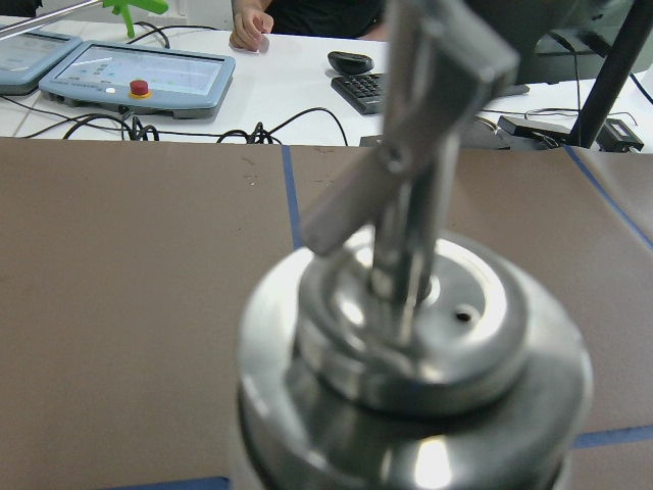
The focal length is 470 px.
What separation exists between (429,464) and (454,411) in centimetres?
1.6

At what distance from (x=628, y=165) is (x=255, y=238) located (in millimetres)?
542

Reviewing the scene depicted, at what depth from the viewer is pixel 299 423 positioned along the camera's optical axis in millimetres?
135

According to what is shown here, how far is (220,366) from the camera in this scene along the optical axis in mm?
350

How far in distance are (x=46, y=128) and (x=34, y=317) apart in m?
0.493

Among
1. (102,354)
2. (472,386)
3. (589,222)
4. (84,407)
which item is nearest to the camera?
(472,386)

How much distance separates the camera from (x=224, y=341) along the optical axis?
0.367m

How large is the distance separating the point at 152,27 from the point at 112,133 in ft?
1.531

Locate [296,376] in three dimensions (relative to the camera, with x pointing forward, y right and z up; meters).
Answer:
(0.143, -0.010, -0.040)

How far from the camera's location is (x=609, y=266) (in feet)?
1.616

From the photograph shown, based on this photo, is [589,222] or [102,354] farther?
[589,222]

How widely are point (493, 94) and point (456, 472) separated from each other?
0.097 m

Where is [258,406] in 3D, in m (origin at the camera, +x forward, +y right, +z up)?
(0.139, -0.020, -0.048)

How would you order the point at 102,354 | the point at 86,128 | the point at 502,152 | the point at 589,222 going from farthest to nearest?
the point at 86,128
the point at 502,152
the point at 589,222
the point at 102,354

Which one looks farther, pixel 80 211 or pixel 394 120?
pixel 80 211

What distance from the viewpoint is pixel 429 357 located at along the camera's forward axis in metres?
0.131

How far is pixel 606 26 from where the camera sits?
2.320ft

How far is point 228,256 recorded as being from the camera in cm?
43.6

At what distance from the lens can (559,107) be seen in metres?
1.022

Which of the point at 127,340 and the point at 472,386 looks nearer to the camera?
the point at 472,386

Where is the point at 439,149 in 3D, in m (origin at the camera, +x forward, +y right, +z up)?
(0.113, 0.027, 0.022)

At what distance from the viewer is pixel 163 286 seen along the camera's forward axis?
401mm

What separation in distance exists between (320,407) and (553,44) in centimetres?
76.1
